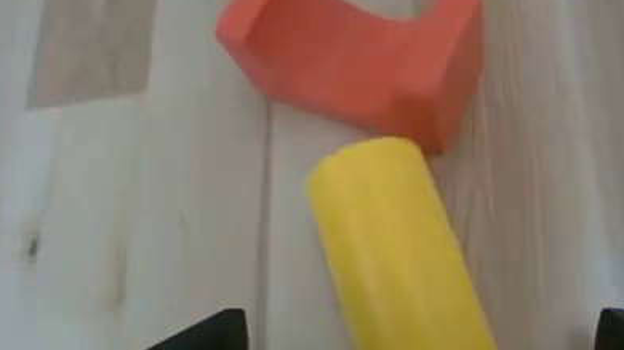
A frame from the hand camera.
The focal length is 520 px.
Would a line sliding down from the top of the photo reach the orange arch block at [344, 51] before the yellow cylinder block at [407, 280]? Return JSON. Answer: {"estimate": "yes"}
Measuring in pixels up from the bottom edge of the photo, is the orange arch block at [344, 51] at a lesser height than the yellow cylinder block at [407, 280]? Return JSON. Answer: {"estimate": "no"}
